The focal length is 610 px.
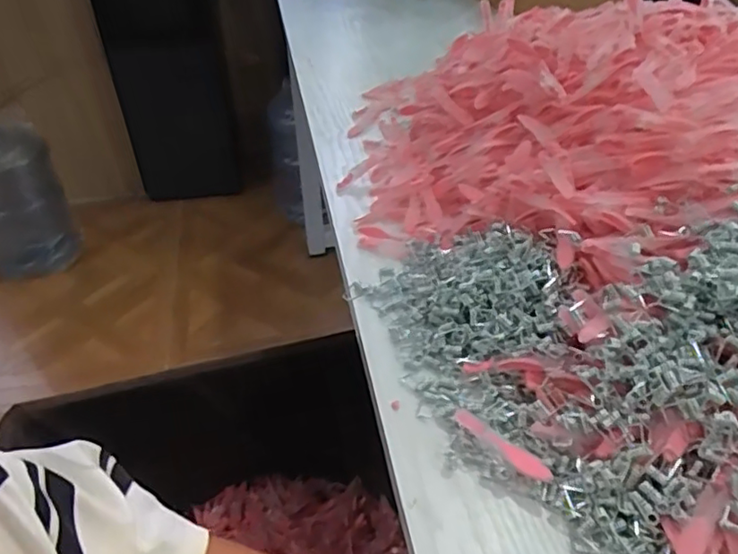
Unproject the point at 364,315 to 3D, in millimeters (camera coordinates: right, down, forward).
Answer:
(-5, 37, 575)

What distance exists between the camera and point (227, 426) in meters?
1.053

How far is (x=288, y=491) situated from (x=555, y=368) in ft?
2.594

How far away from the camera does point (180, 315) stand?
5.675 feet

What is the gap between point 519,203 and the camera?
0.602 meters

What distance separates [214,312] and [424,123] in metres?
1.087

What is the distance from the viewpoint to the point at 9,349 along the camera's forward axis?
1641 mm

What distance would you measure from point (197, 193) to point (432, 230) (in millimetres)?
1676

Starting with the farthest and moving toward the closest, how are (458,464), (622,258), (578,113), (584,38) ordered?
(584,38) > (578,113) > (622,258) > (458,464)

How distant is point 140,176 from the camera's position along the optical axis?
2.035 meters

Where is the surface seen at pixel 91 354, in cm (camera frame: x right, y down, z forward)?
(-75.7, 21.1, 166.4)

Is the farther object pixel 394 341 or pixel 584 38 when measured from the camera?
pixel 584 38

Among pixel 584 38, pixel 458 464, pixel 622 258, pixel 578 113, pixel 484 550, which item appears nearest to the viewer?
pixel 484 550

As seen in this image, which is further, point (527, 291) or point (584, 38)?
point (584, 38)

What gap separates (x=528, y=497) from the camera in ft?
1.353

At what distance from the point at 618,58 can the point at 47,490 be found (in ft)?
1.988

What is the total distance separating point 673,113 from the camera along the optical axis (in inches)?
21.19

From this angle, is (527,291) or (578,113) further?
(578,113)

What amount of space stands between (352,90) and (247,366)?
21.36 inches

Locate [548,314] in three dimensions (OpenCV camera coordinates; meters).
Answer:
(0.144, 0.030, 0.488)

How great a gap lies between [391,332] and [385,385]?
0.196ft

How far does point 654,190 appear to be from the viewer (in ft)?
1.752

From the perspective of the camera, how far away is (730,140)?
0.518 meters
